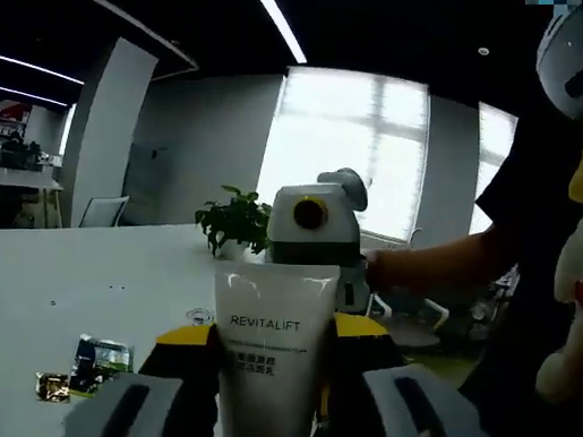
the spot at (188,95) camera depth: 303 centimetres.
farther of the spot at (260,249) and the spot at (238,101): The spot at (238,101).
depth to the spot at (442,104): 210 centimetres.
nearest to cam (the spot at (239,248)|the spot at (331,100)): The spot at (239,248).
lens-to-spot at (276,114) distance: 268 centimetres.
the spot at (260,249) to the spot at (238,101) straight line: 241 centimetres.
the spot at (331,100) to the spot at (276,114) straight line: 68 centimetres.
